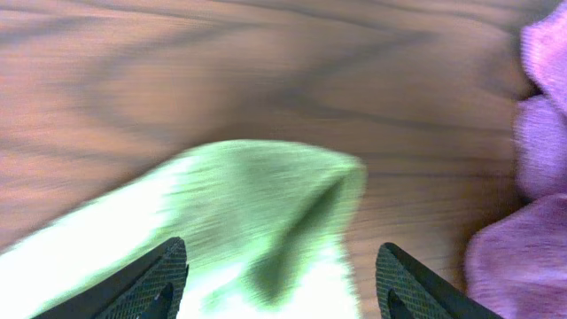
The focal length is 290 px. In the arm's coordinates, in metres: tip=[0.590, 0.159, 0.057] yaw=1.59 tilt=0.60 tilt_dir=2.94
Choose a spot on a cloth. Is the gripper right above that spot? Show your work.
Cloth: at (254, 198)
Spot straight below the gripper: (264, 241)
Offset right in the picture ≈ -0.007 m
Offset up in the picture ≈ 0.022 m
Picture right, in the arm's axes = (cos(yaw), sin(yaw)) = (cos(1.59), sin(1.59)) = (-0.019, 1.000)
Picture up, in the arm's axes = (-sin(yaw), cos(yaw)) = (-1.000, -0.019)
Move = offset right × picture right + offset up × picture up = -0.007 × (-0.019, 1.000) + 0.022 × (-1.000, -0.019) = (-0.022, -0.007) m
Target = tip + move = (0.590, 0.159) + (-0.022, -0.007) = (0.568, 0.152) m
Length of the move = √((-0.022)² + (-0.007)²) = 0.023 m
Lined up (within 0.02 m)? 0.023 ≥ 0.02, so no
